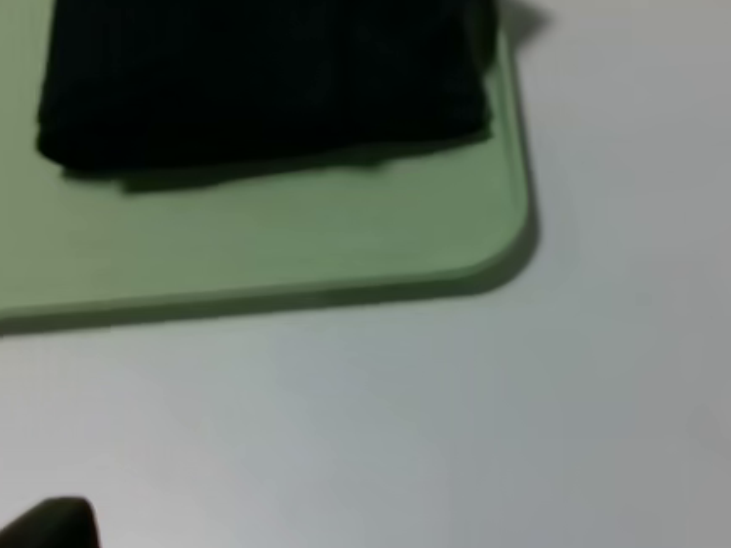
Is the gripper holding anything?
Nothing visible
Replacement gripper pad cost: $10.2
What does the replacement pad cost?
The replacement gripper pad costs $10.2.
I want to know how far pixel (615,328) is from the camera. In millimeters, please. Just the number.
386
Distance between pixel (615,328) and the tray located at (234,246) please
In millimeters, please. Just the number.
155
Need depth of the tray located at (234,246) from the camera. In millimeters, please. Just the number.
416
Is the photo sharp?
No, it's blurry
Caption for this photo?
Dark folded item on a green board
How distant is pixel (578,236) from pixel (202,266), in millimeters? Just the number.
151
